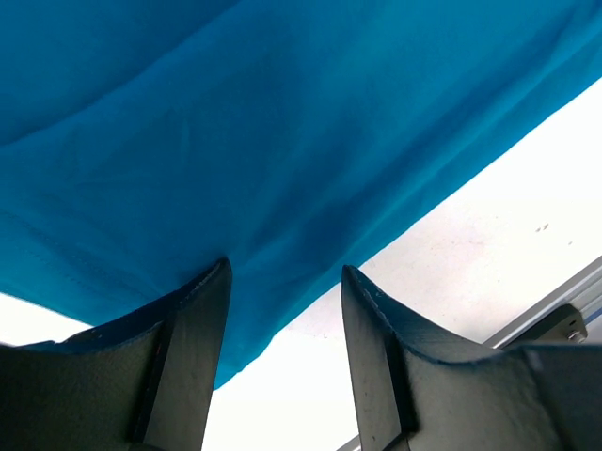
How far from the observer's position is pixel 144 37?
0.101 metres

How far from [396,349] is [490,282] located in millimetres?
200

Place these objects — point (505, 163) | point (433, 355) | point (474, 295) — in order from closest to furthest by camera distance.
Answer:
1. point (433, 355)
2. point (505, 163)
3. point (474, 295)

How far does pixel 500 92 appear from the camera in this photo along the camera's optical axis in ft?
0.485

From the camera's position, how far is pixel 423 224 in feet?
0.601

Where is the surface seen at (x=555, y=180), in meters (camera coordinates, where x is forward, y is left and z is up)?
(0.200, -0.141, 0.026)

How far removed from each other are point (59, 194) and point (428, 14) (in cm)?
13.4

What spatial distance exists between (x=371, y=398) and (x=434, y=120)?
10.9cm

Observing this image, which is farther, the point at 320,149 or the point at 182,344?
the point at 320,149

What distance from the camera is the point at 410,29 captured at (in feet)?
0.403

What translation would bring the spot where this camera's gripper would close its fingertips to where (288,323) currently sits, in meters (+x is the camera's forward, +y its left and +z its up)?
(0.036, 0.000, -0.030)

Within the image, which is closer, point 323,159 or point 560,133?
point 323,159

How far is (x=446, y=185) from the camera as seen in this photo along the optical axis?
6.60 inches

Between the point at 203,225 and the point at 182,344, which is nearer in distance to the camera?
the point at 182,344

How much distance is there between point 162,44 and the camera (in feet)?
0.339

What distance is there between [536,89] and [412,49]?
0.222 ft

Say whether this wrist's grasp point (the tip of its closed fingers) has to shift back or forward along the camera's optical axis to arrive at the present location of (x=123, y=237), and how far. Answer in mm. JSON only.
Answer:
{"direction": "back", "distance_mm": 18}

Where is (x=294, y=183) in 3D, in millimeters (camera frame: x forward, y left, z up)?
(143, 2, 17)

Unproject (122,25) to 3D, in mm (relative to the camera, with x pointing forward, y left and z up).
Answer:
(97, 47, 54)

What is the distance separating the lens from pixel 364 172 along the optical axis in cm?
15.0

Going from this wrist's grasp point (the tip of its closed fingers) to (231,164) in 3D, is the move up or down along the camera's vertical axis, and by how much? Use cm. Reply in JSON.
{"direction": "up", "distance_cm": 4.0}

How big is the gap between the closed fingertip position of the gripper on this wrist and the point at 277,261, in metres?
0.013

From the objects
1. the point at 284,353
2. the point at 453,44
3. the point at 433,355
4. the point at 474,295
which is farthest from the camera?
the point at 474,295

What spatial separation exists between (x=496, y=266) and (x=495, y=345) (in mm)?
100

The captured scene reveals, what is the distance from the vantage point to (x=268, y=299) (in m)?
0.170

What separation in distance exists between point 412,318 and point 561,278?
9.64 inches

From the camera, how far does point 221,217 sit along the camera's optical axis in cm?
14.0
